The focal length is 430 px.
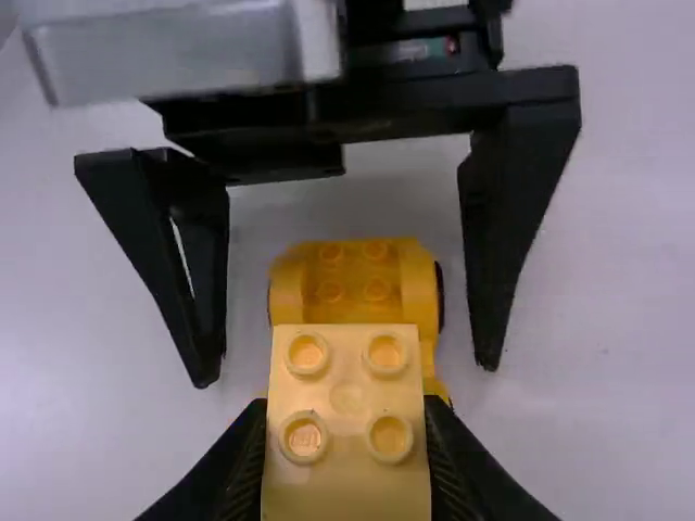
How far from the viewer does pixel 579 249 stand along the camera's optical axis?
174 millimetres

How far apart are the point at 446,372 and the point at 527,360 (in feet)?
0.097

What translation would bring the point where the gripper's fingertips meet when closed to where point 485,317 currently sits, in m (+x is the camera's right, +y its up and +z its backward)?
(0.041, 0.019, -0.035)

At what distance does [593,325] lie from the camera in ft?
0.518

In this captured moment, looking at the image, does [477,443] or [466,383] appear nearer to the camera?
[477,443]

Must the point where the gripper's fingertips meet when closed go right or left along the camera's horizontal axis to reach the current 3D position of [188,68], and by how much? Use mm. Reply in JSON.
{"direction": "left", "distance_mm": 23}

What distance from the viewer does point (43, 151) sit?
234 millimetres

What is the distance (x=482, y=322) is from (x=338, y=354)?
0.205ft

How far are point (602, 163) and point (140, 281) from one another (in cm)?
21.5

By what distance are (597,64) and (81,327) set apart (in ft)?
0.928

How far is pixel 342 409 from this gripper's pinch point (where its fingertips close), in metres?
0.013

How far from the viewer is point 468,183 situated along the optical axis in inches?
5.84

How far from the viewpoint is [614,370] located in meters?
0.149

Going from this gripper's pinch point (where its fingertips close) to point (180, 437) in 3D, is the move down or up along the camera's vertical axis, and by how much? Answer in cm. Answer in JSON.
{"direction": "down", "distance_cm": 2.8}

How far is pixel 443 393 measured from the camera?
0.125 m

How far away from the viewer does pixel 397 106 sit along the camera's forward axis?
107mm

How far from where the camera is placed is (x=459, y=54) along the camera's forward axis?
0.107 m

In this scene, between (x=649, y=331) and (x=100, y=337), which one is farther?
(x=100, y=337)

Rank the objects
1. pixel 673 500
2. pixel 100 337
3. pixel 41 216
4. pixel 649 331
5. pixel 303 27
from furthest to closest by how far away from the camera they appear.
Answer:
1. pixel 41 216
2. pixel 100 337
3. pixel 649 331
4. pixel 673 500
5. pixel 303 27

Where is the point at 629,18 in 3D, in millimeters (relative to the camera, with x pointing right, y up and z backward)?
(159, 140, -240)

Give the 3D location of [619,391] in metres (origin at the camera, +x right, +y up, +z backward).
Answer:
(0.094, -0.043, -0.146)

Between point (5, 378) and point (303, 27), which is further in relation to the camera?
point (5, 378)

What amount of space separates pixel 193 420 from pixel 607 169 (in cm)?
20.4

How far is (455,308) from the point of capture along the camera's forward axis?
16.6 cm

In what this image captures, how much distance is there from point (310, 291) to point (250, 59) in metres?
0.096

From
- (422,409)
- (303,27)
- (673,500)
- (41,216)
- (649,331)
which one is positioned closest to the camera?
(303,27)

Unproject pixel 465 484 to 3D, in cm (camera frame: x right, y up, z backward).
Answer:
(1.8, -3.3, -6.4)
